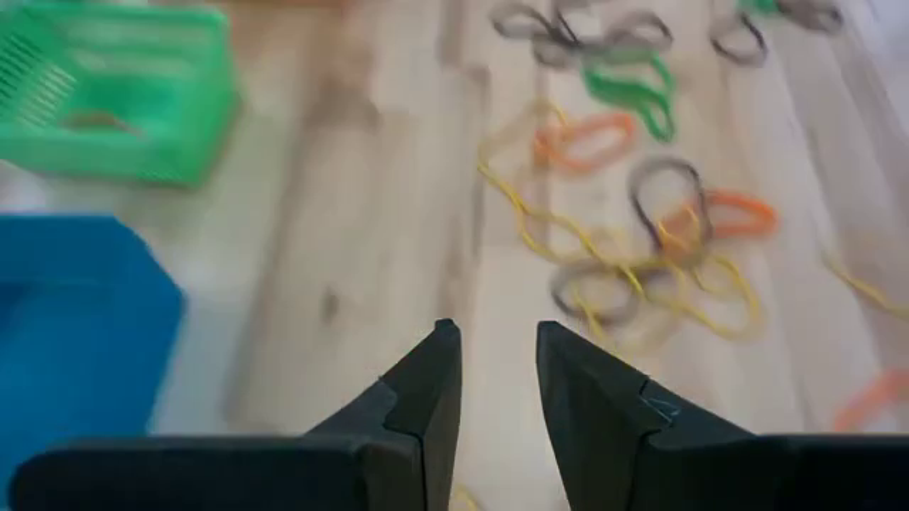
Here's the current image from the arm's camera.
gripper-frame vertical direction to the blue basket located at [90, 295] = down
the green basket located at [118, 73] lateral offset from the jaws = left by 26.4 centimeters
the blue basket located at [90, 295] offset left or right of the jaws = left by 22.7 centimeters
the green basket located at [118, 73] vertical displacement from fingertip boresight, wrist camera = up by 7.1 centimeters
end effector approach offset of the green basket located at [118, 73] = 26.8 centimeters
